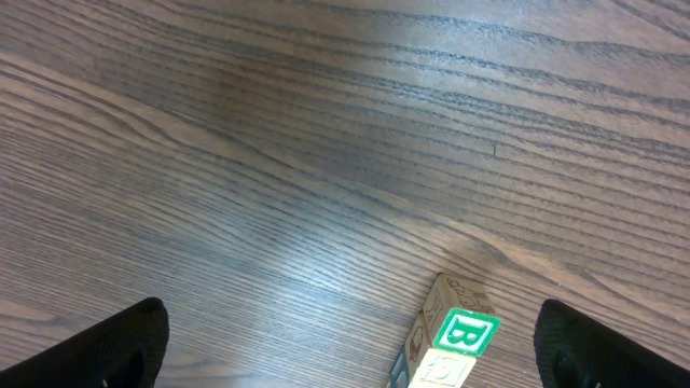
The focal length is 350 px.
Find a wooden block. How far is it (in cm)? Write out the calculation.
Position in the image: (460, 327)
Edges: (423, 307), (498, 325)
Apparent size = sqrt((498 - 423)^2 + (325 - 307)^2) = 77 px
Physical size ≈ 4.4 cm
Depth = focal length * physical size / apparent size = 350 * 4.4 / 77 = 20.0 cm
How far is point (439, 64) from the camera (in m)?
0.164
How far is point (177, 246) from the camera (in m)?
0.206
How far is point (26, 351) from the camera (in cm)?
24.3
